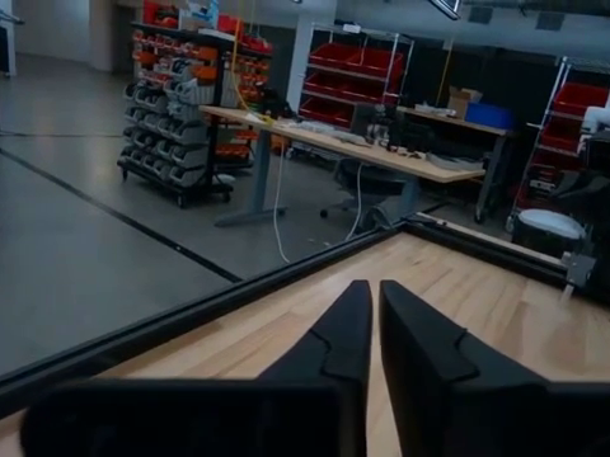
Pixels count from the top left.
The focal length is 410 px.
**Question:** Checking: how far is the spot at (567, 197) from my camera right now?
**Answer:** Roughly 49 cm

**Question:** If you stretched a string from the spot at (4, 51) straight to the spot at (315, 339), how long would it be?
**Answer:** Roughly 708 cm

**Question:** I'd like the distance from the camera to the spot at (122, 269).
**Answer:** Roughly 221 cm

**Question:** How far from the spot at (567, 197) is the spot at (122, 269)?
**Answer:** Roughly 215 cm

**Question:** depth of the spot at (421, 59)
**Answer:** Roughly 479 cm

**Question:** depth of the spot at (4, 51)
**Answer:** Roughly 559 cm

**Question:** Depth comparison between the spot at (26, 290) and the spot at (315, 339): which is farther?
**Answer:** The spot at (26, 290)

